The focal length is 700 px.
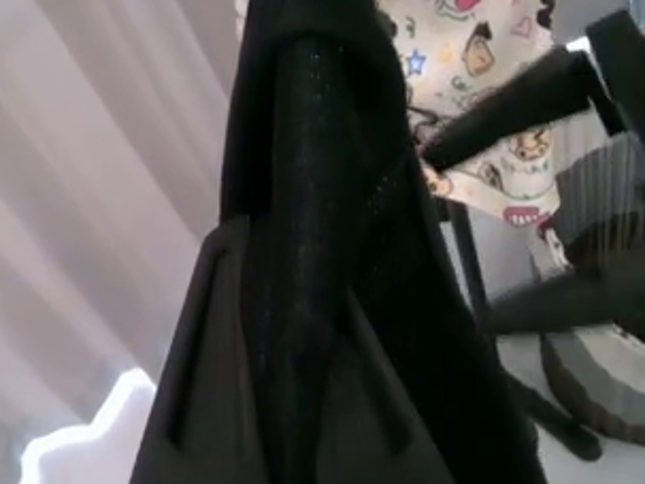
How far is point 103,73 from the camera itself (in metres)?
1.22

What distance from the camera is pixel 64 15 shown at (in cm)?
113.0

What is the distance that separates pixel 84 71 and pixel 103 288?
1.556ft

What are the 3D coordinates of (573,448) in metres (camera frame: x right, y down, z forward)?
(0.406, 0.342, 1.215)

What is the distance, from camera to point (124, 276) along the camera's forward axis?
4.802 feet

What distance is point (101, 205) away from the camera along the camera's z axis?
1.35m

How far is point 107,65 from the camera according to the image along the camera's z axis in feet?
4.01

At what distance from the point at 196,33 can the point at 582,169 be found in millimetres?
715

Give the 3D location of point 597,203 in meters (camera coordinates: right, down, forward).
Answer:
(0.465, -0.065, 1.293)

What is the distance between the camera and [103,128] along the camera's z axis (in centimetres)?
126.8

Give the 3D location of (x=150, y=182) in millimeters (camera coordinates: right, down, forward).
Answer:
(-351, -121, 1381)

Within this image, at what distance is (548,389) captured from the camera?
129.9 cm

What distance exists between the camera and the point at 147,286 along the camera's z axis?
1.52 meters

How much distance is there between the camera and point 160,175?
138.7cm
